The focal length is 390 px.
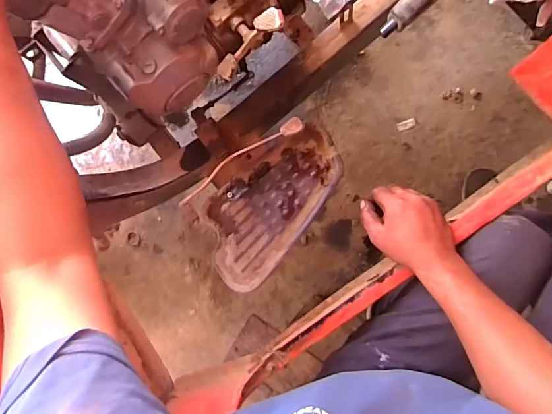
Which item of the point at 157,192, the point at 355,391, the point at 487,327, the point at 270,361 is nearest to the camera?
the point at 355,391

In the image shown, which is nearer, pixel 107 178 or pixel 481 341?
pixel 481 341

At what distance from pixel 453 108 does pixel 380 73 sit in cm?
20.2

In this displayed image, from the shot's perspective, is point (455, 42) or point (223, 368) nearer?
point (223, 368)

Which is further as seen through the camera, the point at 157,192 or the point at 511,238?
the point at 157,192

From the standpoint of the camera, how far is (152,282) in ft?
3.483

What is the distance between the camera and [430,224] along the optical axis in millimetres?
496

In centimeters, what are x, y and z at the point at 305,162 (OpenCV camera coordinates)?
(5.4, -8.2, 70.8)

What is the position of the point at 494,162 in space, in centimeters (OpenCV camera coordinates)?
(53.8, -10.9, 95.2)

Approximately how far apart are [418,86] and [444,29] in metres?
0.163

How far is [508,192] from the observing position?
53.2 cm

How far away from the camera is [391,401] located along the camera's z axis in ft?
1.169

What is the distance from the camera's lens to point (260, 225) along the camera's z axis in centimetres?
70.5

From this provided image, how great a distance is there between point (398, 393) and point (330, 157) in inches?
16.91

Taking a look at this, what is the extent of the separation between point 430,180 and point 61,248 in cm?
85.1

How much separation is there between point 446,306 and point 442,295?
1.4 centimetres

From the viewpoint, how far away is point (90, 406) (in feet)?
0.796

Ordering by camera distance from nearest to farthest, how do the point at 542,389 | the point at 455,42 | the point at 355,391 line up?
1. the point at 355,391
2. the point at 542,389
3. the point at 455,42

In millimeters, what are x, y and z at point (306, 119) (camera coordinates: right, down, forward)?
(80, -227, 1002)

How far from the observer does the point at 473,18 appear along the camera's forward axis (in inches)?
37.85

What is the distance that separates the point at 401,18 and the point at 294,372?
0.597 m

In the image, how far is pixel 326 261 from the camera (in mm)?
999

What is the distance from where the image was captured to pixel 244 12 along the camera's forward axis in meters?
0.550
